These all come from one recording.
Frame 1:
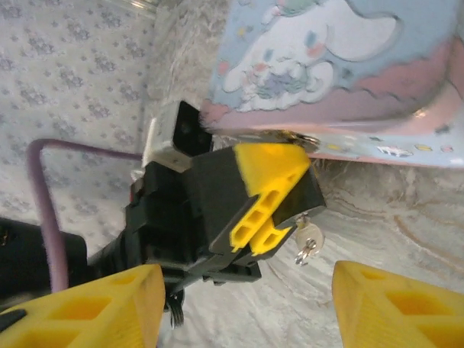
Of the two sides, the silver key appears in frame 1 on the right.
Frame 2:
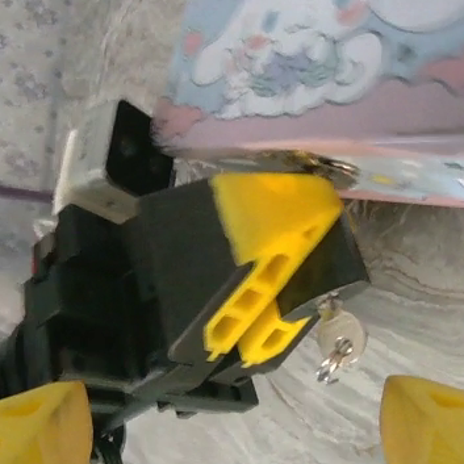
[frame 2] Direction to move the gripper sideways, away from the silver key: left.
